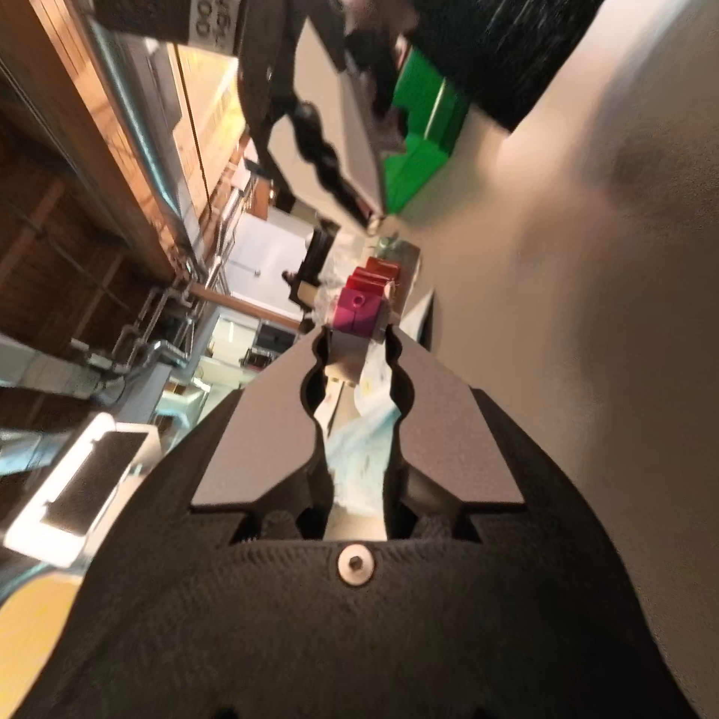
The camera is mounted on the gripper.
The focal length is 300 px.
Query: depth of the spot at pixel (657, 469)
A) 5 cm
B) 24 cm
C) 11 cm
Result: C) 11 cm
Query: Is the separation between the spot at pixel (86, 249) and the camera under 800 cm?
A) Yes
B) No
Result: A) Yes
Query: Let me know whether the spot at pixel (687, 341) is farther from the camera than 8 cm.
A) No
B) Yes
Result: B) Yes
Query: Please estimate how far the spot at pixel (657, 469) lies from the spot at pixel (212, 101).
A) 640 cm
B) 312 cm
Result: A) 640 cm
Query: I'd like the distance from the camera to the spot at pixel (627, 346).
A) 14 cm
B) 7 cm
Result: A) 14 cm
